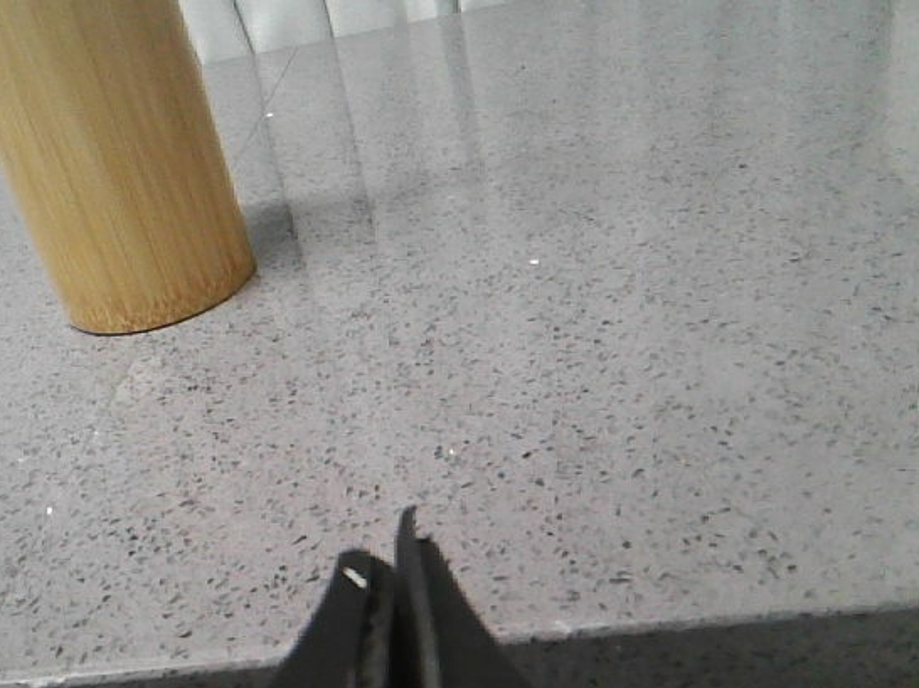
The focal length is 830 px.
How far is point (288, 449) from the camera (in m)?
0.24
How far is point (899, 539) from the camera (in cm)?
17.2
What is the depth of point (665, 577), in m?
0.17
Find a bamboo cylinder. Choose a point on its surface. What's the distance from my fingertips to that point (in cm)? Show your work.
Where the fingertips would meet: at (396, 611), depth ≈ 11.7 cm
Bamboo cylinder: at (86, 91), depth ≈ 27.2 cm
Forward = object depth − fingertip depth = 27.2 − 11.7 = 15.5 cm
Right of the fingertips ≈ -9.7 cm
Down from the fingertips ≈ -12.7 cm
Distance = √(forward² + right² + down²) = √(15.5² + (-9.7)² + (-12.7)²) = 22.3 cm
